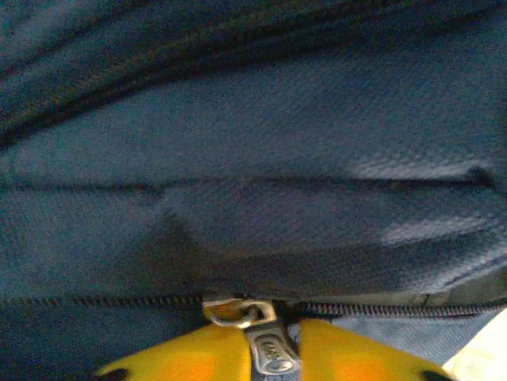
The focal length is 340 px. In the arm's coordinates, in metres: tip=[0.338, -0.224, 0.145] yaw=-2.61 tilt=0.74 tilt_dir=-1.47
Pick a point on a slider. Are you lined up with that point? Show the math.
Slider: pixel (235, 312)
Going straight down, the gripper lands at: (274, 334)
Error right in the picture ≈ -0.011 m
Error up in the picture ≈ 0.007 m
Picture right, in the arm's axes = (cos(yaw), sin(yaw)) = (cos(-2.61), sin(-2.61)) = (-0.862, -0.507)
Picture up, in the arm's axes = (-sin(yaw), cos(yaw)) = (0.507, -0.862)
Move = error right × picture right + error up × picture up = -0.011 × (-0.862, -0.507) + 0.007 × (0.507, -0.862) = (0.013, 0.000) m
Target = tip + move = (0.338, -0.224) + (0.013, 0.000) = (0.351, -0.224) m
Length of the move = √(0.013² + 0.000²) = 0.013 m
Lined up (within 0.02 m)? 0.013 < 0.02, so yes
